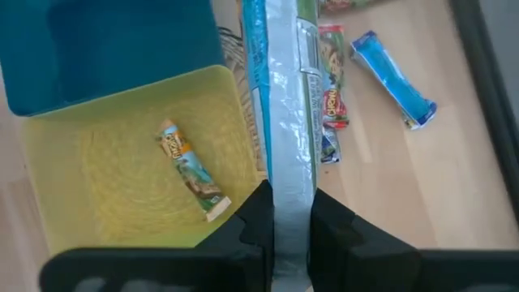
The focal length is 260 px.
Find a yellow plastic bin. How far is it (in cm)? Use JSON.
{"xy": [117, 201], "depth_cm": 35.9}
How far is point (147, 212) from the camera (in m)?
0.36
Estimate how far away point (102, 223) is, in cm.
36.1
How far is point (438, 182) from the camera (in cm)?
33.7
